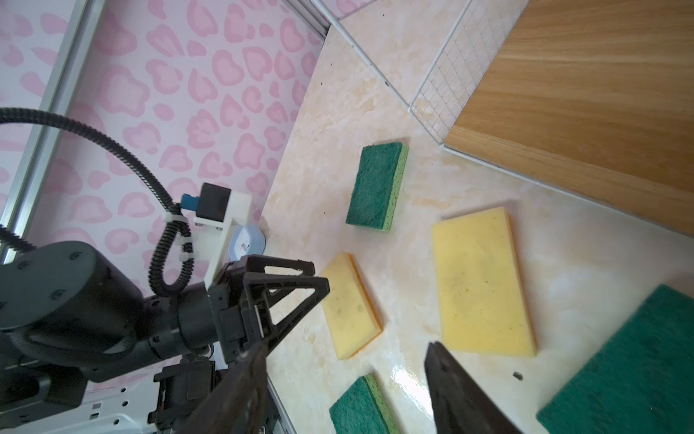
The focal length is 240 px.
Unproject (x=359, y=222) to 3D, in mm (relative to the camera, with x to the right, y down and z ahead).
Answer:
(20, 6, 343)

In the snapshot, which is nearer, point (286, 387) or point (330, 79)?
point (286, 387)

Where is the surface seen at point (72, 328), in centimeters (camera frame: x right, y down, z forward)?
(-17.1, 6.4, 15.2)

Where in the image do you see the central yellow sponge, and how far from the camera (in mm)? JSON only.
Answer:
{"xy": [483, 283], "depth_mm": 215}

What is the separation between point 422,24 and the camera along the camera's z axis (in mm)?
384

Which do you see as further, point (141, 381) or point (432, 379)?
point (141, 381)

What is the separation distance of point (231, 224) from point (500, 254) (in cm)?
24.3

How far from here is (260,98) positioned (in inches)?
25.34

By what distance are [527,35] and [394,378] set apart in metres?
0.368

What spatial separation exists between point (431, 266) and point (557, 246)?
0.111 meters

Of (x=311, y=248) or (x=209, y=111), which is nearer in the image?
(x=311, y=248)

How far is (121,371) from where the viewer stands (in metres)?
0.199

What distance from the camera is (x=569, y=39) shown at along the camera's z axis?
222 mm

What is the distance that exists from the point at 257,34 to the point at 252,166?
1.002 feet

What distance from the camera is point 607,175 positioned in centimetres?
18.3

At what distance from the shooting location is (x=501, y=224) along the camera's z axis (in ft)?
0.712

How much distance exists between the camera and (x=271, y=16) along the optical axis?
608mm

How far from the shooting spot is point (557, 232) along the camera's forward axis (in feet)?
0.671
